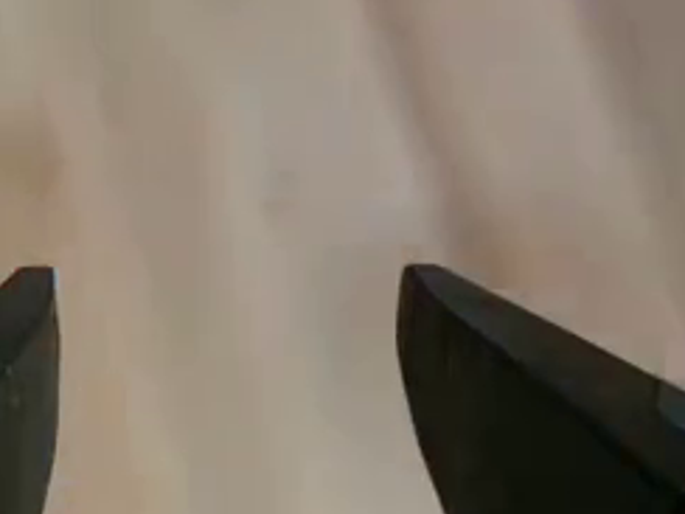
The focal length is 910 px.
Question: Which of point x=57, y=254 and point x=677, y=313 is the camera farther from?
Answer: Between point x=57, y=254 and point x=677, y=313, the more distant from the lens is point x=57, y=254.

Question: Would you say point x=543, y=217 sits under 400 mm away from the camera? Return a boolean.
Answer: True

Question: From where the camera stands, is point x=546, y=363 or point x=520, y=122 closer?
Answer: When point x=546, y=363 and point x=520, y=122 are compared by distance to the camera, the closer is point x=546, y=363.

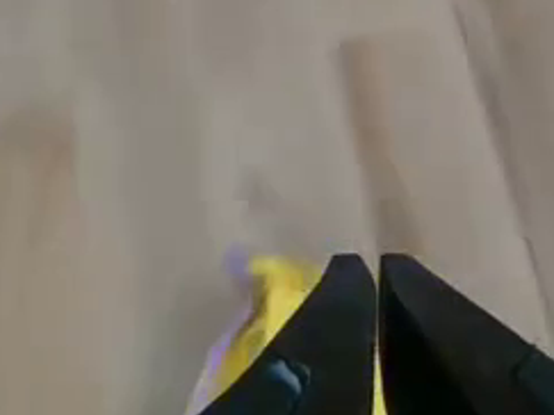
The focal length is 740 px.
Question: Which of point x=288, y=338 and point x=454, y=124 is the camera farther from?
Answer: Between point x=288, y=338 and point x=454, y=124, the more distant from the lens is point x=454, y=124.

Question: Would you say point x=181, y=128 sits under 300 mm away from the camera? Return a boolean.
Answer: True

Question: From where the camera stands, is point x=434, y=302 or point x=539, y=44 closer?
Answer: When point x=434, y=302 and point x=539, y=44 are compared by distance to the camera, the closer is point x=434, y=302.

